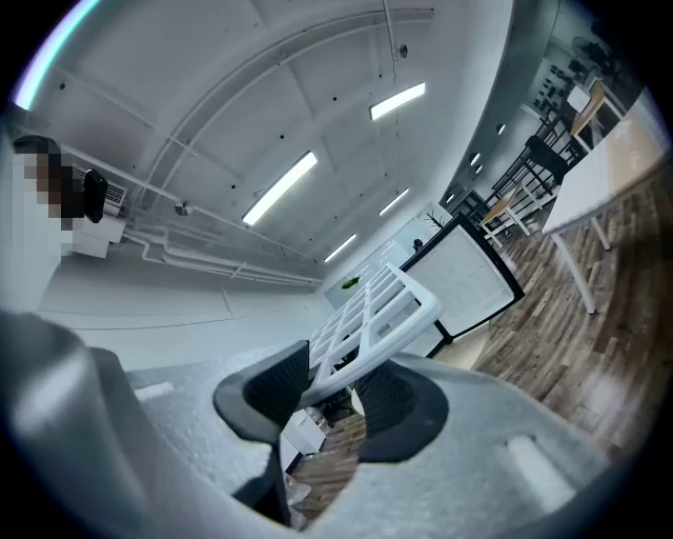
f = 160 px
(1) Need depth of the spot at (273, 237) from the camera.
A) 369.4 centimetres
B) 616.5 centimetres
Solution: A
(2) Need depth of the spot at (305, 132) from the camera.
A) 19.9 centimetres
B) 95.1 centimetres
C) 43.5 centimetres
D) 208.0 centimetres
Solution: D
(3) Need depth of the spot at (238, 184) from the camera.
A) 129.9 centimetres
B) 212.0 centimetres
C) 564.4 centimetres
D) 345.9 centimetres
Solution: B
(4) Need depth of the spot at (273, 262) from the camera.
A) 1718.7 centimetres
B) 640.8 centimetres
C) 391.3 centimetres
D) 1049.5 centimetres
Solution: C
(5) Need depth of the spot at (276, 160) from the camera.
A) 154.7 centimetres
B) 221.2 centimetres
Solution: B
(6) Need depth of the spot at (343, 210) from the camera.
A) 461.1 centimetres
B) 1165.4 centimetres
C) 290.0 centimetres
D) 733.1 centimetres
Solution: A
